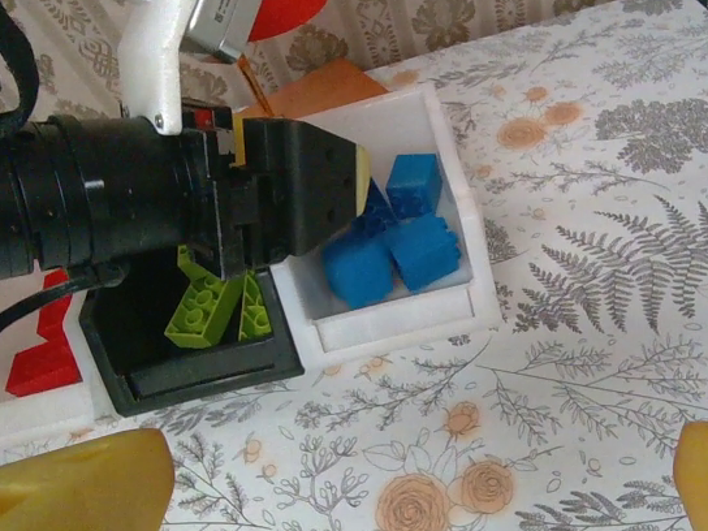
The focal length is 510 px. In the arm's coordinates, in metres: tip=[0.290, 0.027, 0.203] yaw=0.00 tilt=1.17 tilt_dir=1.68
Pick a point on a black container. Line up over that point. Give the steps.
Black container: pixel (193, 376)
Going straight down, the gripper lands: below the picture
Gap right in the picture ~ -0.177 m
Gap up in the picture ~ 0.114 m
Picture right, in the arm's axes = (cos(yaw), sin(yaw)) = (cos(0.00), sin(0.00)) = (1.000, 0.000)
Picture up, in the arm's axes = (-sin(yaw), cos(yaw)) = (0.000, 1.000)
Move = gap right * picture right + gap up * picture up = -0.177 * (1.000, 0.000) + 0.114 * (0.000, 1.000) = (-0.177, 0.114) m
New position = tip + move = (0.290, 0.027) + (-0.177, 0.114) = (0.113, 0.141) m
Distance to move = sqrt((-0.177)**2 + 0.114**2) = 0.211 m
Lined up before moving (within 0.02 m)? 0.211 >= 0.02, so no
